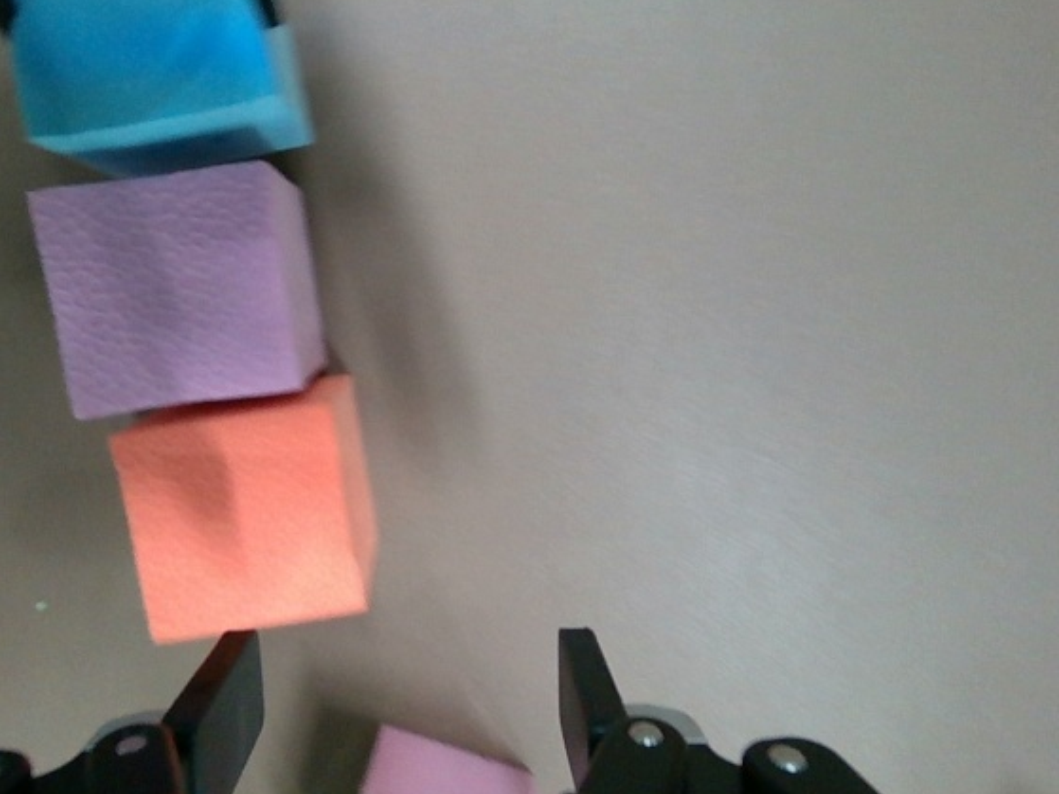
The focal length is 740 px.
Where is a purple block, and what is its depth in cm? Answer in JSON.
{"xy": [180, 271], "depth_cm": 18.7}
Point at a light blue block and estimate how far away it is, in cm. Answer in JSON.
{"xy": [152, 71], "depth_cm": 17.6}
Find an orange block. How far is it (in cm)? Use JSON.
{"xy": [249, 503], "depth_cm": 19.5}
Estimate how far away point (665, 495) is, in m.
0.25
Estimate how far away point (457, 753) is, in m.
0.27
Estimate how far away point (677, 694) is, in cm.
26.4
